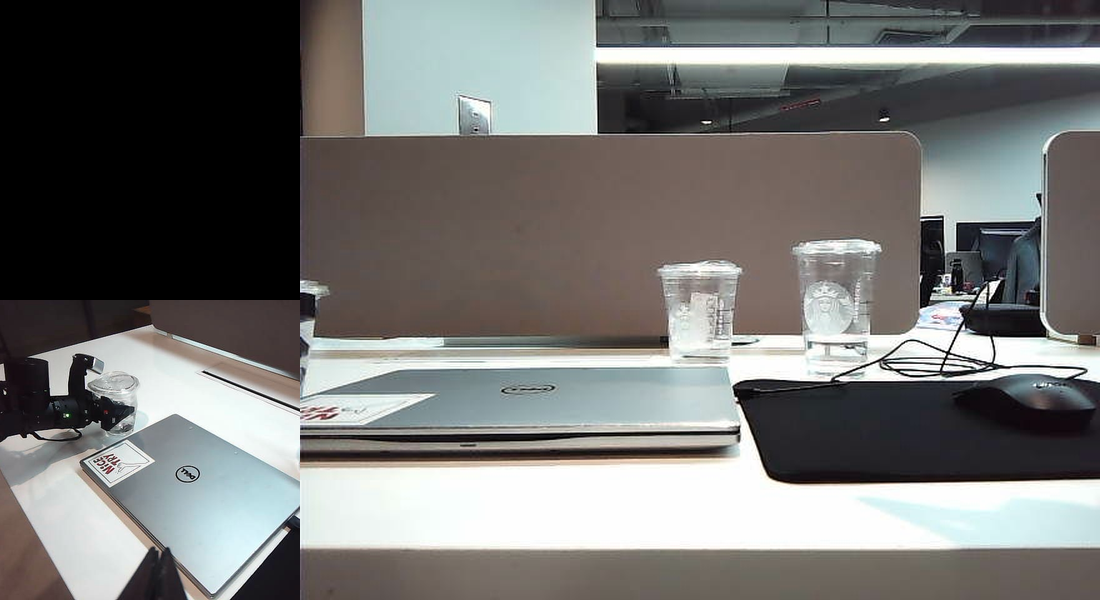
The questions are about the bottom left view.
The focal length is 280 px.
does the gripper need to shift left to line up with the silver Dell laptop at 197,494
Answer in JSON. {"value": false}
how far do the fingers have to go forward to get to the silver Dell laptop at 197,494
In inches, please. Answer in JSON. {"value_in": 10.6}
